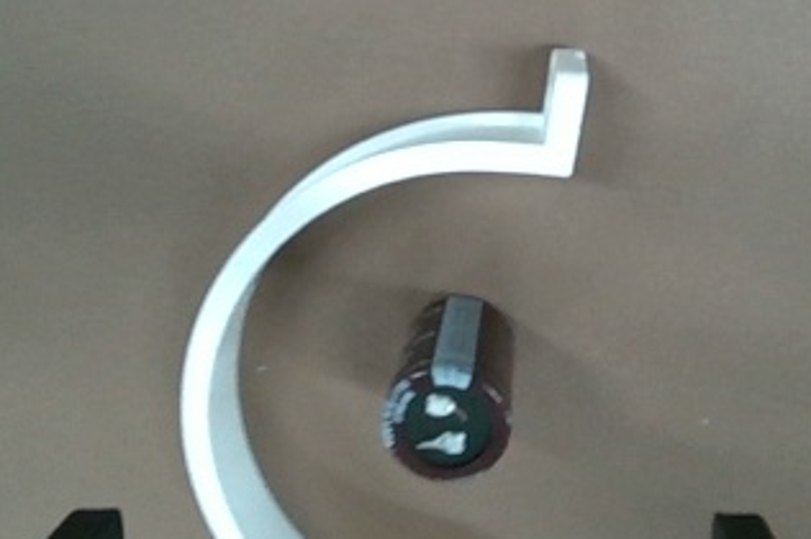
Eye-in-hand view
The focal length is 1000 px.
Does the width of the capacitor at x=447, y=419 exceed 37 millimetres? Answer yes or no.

no

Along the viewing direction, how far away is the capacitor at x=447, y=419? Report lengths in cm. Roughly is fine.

23 centimetres or so.

